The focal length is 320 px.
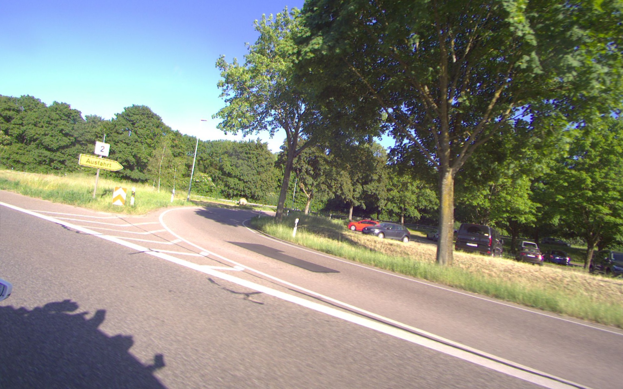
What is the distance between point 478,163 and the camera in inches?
591

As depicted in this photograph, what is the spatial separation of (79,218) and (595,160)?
35.6 metres

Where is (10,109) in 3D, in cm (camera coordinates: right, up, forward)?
(-6010, 1801, 6356)

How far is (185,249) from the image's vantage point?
8.33 m

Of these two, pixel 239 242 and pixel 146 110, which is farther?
pixel 146 110

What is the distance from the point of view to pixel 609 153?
26.6m

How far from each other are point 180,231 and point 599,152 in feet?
108

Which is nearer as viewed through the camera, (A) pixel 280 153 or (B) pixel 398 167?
(B) pixel 398 167

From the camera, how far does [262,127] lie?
25181 mm

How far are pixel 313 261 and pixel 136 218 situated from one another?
8.18 meters

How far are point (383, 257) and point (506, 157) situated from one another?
26.7ft

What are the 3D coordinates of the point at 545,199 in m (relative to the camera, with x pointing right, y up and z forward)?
(22.28, 0.31, 30.70)

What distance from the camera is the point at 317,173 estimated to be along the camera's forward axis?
1728 inches

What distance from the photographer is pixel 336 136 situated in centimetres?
1926

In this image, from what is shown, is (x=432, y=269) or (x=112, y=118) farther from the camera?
(x=112, y=118)

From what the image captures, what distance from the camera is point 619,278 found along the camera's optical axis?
1251cm

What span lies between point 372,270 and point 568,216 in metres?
27.6

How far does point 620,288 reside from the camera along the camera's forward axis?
9903 mm

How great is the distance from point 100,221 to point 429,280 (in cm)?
1108

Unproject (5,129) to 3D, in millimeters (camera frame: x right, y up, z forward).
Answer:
(-59567, 13732, 61946)

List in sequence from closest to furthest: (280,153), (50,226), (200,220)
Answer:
(50,226) < (200,220) < (280,153)

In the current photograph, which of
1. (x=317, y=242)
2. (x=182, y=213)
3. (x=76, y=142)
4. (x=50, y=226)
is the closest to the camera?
(x=50, y=226)

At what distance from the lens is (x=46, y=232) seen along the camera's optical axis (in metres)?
7.94
